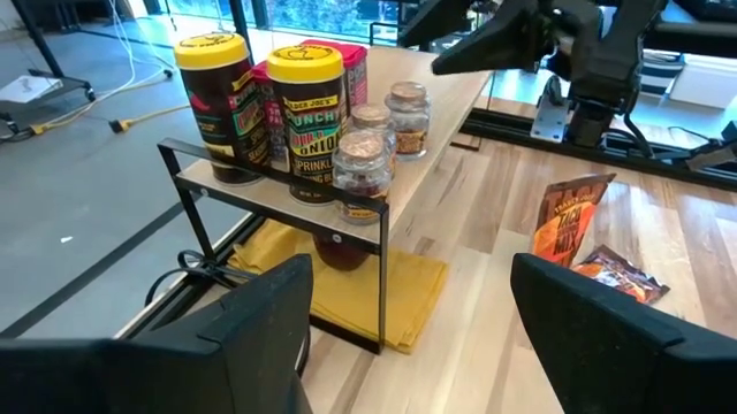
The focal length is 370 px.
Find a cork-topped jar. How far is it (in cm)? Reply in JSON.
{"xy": [408, 99], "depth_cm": 30.9}
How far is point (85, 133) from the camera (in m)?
2.243
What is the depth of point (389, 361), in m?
0.349
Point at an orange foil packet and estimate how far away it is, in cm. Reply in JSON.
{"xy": [571, 199], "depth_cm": 37.8}
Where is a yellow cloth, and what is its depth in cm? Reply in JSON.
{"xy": [347, 289], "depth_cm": 40.3}
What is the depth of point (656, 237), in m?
0.471
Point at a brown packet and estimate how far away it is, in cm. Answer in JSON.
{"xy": [605, 266], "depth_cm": 42.3}
